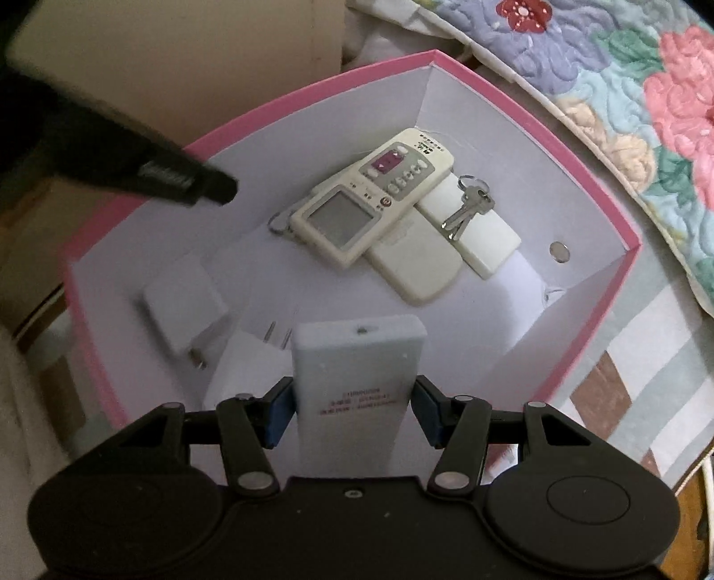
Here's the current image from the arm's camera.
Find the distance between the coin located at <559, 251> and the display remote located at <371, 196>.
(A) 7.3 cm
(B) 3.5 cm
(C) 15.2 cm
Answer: C
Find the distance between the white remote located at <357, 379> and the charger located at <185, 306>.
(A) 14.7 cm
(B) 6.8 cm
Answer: A
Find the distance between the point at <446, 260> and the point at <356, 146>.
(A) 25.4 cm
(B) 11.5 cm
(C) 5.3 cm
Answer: B
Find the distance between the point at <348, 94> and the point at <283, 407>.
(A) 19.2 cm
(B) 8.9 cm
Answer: A
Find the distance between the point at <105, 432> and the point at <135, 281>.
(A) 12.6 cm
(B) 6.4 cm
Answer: A
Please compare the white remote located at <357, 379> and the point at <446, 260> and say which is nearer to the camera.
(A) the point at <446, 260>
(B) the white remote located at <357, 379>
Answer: B
